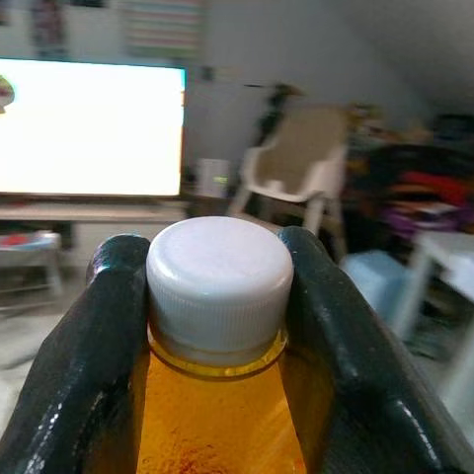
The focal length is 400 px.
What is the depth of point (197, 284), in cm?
6.8
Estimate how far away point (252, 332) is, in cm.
7.0
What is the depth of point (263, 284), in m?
0.068
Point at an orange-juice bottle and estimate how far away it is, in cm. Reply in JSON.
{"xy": [195, 364], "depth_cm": 7.4}
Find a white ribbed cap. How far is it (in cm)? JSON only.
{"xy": [218, 271], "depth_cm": 7.0}
